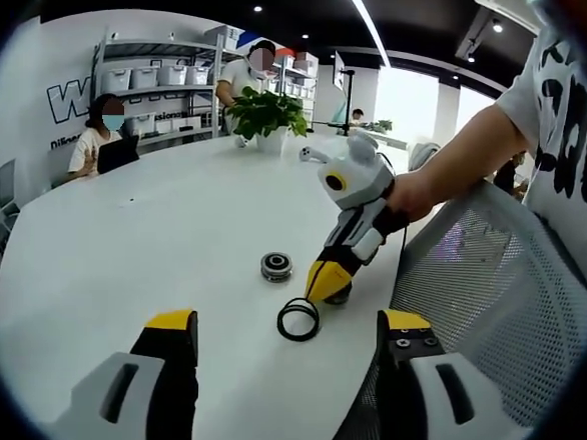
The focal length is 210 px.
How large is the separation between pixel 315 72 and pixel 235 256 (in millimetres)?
4943

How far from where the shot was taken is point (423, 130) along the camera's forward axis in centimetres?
406.6

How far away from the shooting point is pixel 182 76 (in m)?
1.633

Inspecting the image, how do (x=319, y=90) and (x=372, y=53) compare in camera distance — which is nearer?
(x=372, y=53)

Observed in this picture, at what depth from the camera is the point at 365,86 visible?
14.326 ft

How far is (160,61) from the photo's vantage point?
1.705m

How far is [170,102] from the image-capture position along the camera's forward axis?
2135 millimetres

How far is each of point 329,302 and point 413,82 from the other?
5662mm

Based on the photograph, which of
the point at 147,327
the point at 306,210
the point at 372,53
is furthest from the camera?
the point at 372,53

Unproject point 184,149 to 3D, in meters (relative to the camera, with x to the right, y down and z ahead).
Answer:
(-0.567, -0.365, 0.958)

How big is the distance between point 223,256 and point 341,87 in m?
2.272

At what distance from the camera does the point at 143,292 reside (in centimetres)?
21.6

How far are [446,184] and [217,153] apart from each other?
878 millimetres

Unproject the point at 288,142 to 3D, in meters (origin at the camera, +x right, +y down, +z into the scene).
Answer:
(-0.028, -0.458, 1.196)

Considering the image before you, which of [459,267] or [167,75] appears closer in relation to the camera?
[459,267]

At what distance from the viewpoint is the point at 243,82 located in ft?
4.339

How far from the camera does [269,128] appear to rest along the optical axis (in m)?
0.813

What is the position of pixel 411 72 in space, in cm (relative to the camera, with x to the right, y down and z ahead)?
(286.1, -359.8, 363.8)

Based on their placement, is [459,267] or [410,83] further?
[410,83]

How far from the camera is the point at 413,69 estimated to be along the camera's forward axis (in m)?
3.565

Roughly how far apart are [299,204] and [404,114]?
517.1 cm

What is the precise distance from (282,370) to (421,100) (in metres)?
5.641

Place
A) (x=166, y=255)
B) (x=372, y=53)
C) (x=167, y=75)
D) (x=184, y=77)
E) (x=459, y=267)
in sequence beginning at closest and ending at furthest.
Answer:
1. (x=459, y=267)
2. (x=166, y=255)
3. (x=167, y=75)
4. (x=184, y=77)
5. (x=372, y=53)
